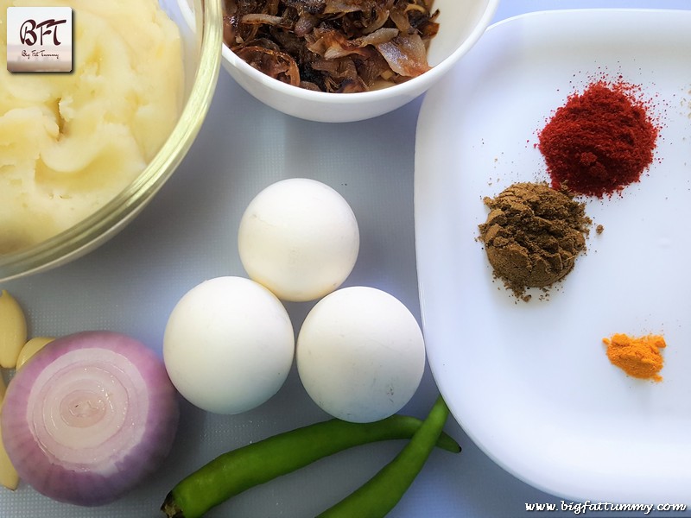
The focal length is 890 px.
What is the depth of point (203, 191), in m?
0.321
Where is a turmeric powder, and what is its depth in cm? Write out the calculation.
Pixel: (637, 355)
Edges: (602, 341), (662, 363)
Span in pixels = √((662 − 602)² + (363 − 341)²) = 64 px
Physical span ≈ 2.3 cm
Depth = focal length × physical span / span in pixels = 890 × 2.3 / 64 = 32.0 cm
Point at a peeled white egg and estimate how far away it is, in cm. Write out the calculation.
Pixel: (361, 354)
Edges: (351, 288), (370, 421)
Span in pixels = √((370 − 351)² + (421 − 288)²) = 134 px
Physical span ≈ 4.3 cm
Depth = focal length × physical span / span in pixels = 890 × 4.3 / 134 = 28.6 cm
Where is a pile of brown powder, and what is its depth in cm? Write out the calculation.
Pixel: (533, 235)
Edges: (506, 286), (557, 191)
Span in pixels = √((557 − 506)² + (286 − 191)²) = 108 px
Physical span ≈ 3.8 cm
Depth = focal length × physical span / span in pixels = 890 × 3.8 / 108 = 31.3 cm
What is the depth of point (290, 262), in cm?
28.4
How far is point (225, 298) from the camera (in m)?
0.282
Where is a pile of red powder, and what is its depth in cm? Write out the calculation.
Pixel: (599, 140)
Edges: (552, 183), (641, 101)
Span in pixels = √((641 − 552)² + (183 − 101)²) = 121 px
Physical span ≈ 4.3 cm
Depth = focal length × physical span / span in pixels = 890 × 4.3 / 121 = 31.6 cm
